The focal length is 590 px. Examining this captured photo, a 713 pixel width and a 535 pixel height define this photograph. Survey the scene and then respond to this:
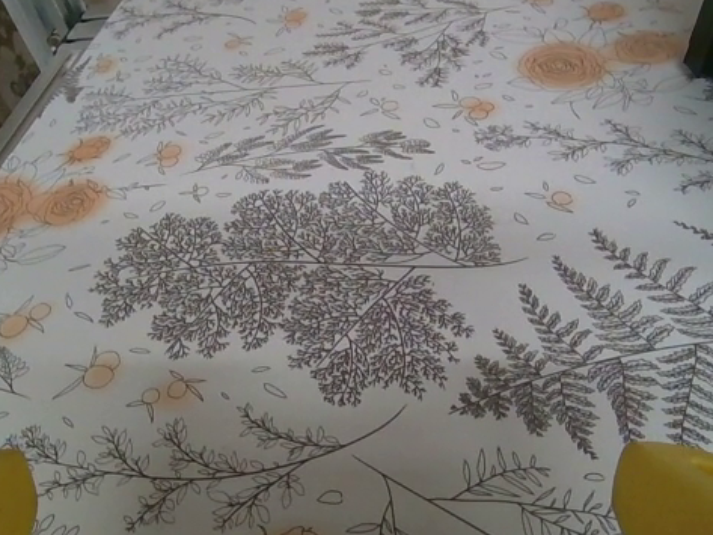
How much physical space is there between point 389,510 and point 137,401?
0.089 metres

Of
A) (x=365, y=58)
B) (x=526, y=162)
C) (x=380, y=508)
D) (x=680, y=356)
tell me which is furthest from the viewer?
(x=365, y=58)

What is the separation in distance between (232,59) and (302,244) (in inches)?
6.03

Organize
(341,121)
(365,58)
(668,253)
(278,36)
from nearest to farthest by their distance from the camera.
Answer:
(668,253) → (341,121) → (365,58) → (278,36)

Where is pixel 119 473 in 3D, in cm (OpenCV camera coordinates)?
(-7.2, 6.3, 17.4)

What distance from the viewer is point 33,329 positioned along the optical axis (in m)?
0.213

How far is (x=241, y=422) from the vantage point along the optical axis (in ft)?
0.598

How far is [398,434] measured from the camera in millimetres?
176

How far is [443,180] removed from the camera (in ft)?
0.803

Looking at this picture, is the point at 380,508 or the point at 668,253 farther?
the point at 668,253

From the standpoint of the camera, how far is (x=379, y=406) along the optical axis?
18.3cm

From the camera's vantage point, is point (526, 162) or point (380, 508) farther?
point (526, 162)

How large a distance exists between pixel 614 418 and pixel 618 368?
0.056 ft

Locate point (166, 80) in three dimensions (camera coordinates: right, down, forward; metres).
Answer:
(-0.106, -0.104, 0.318)

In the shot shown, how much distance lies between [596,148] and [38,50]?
0.403 metres

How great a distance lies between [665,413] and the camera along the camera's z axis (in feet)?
0.570

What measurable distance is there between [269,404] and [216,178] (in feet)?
0.383

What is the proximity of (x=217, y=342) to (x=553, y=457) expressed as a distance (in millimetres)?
112

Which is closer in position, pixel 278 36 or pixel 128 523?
pixel 128 523

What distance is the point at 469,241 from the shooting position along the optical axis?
222 mm

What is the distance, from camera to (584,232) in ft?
0.721

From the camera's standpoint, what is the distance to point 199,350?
0.659 feet

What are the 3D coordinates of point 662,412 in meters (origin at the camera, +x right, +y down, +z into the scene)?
(0.087, 0.041, 0.174)
